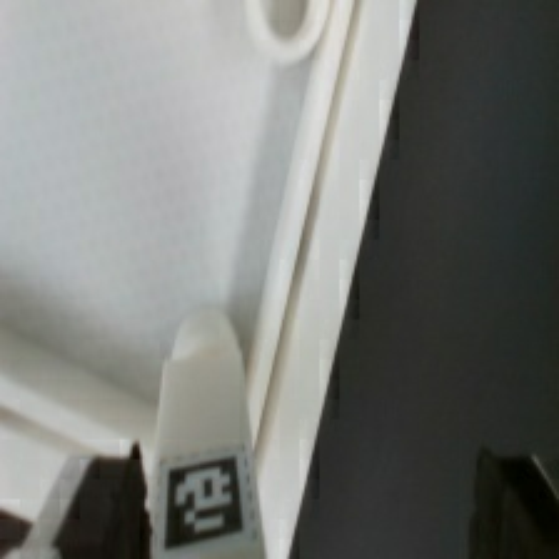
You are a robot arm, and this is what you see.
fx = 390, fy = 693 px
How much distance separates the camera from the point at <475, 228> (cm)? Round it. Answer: 21
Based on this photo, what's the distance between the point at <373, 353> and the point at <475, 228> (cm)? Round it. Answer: 7
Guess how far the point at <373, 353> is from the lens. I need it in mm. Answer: 212
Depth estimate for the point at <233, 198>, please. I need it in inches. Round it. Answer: 7
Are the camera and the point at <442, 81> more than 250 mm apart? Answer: Nope.
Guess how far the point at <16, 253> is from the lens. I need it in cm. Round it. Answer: 18
